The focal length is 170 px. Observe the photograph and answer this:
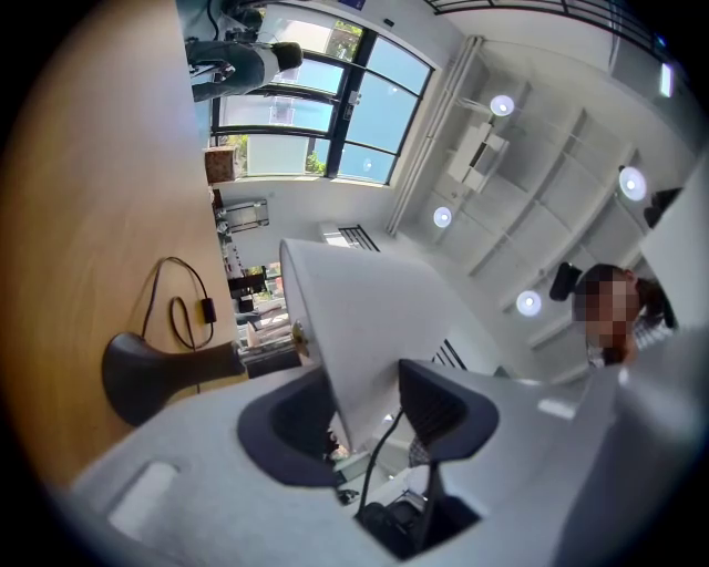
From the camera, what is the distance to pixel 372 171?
3.712 meters

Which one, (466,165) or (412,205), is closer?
(466,165)

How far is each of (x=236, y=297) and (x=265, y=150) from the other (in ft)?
11.139

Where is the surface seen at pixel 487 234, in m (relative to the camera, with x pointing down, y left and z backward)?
(-1.121, -2.990, -3.270)

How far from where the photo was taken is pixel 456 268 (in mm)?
4193

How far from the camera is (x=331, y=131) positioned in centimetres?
259.7

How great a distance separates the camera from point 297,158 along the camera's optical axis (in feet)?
9.153

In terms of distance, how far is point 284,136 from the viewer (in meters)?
2.340

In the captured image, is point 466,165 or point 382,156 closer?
point 466,165

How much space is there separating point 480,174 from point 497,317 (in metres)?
3.357

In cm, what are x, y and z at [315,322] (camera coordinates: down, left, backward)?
(2.1, 2.4, -8.4)

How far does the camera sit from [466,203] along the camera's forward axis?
3.504 m

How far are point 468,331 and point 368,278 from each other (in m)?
3.832

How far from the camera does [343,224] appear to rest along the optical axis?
14.010ft

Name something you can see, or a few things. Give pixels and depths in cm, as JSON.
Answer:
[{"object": "shade wall", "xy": [366, 321], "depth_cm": 9.7}]

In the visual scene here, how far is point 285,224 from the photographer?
3458 mm

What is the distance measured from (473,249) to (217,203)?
559.8 centimetres

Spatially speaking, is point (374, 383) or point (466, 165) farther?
point (466, 165)
